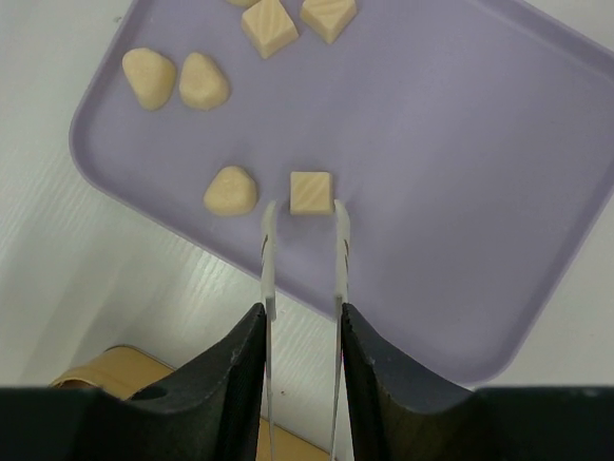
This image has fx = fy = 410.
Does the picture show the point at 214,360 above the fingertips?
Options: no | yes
no
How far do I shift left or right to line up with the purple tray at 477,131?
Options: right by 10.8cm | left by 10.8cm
right by 10.8cm
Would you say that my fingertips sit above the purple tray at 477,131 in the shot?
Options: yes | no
no
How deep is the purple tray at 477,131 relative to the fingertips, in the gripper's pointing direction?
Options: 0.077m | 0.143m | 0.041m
0.143m
